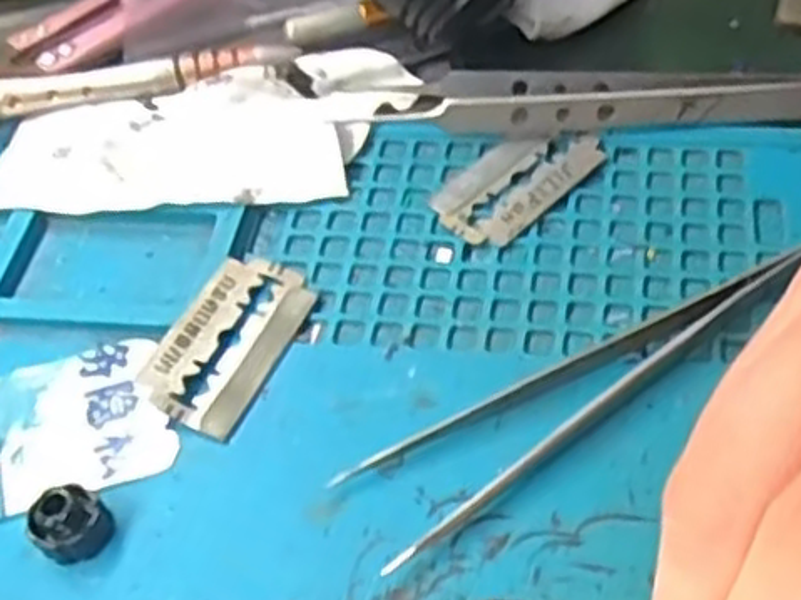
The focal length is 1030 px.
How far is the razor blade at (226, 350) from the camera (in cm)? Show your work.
Edges: (275, 263), (172, 421)
Real size ≈ 3.9 cm
Size in pixels = √((275 - 172)² + (421 - 263)²) = 189 px
Distance from the camera = focal length × real size / size in pixels = 1030 × 3.9 / 189 = 21.3 cm
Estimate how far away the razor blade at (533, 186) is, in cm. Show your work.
Edges: (460, 238), (592, 134)
Real size ≈ 3.9 cm
Size in pixels = √((592 - 460)² + (238 - 134)²) = 168 px
Distance from the camera = focal length × real size / size in pixels = 1030 × 3.9 / 168 = 23.9 cm
